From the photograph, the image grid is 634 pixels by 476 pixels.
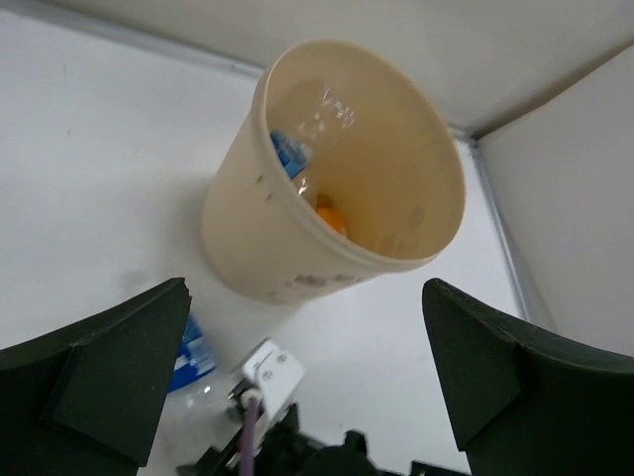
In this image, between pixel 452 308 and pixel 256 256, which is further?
pixel 256 256

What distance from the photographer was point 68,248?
1.355 ft

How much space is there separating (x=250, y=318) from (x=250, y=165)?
0.771ft

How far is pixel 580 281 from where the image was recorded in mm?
780

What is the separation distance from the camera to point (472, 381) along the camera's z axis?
0.333ft

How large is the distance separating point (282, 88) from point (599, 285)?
72.9 centimetres

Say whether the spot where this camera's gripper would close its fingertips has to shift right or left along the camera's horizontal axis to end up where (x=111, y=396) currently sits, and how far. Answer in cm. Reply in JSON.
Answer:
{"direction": "left", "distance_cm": 4.6}

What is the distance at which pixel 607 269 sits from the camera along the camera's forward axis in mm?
743

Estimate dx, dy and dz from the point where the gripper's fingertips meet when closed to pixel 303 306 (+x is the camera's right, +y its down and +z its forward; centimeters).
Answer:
(-1.7, 7.1, 38.7)

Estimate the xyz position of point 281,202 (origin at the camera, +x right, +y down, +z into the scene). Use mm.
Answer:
(-29, -31, 297)

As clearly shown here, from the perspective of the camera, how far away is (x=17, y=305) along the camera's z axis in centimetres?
37.3

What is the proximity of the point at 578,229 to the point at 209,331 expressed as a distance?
0.751 m

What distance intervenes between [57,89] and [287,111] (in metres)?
0.286

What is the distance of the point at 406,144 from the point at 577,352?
408 millimetres

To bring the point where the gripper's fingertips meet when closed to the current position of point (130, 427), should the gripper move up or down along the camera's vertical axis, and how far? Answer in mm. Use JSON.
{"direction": "down", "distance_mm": 34}

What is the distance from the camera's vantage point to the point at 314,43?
1.187 feet

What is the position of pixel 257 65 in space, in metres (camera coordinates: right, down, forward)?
(-0.108, -0.306, 0.665)

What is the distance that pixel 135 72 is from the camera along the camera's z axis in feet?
1.733

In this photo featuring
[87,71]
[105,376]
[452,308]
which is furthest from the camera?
[87,71]

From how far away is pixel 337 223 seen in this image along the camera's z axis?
1.767 feet

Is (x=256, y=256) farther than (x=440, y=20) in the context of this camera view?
No

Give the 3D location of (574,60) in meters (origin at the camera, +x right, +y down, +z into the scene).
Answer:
(0.518, -0.372, 0.782)

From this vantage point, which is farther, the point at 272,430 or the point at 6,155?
the point at 6,155

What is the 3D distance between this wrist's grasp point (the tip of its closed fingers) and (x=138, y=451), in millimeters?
75

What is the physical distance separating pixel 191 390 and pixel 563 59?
895mm

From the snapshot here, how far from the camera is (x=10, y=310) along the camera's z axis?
1.212 feet

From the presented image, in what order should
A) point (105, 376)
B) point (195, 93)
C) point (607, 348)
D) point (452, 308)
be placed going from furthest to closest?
point (607, 348) > point (195, 93) > point (452, 308) > point (105, 376)
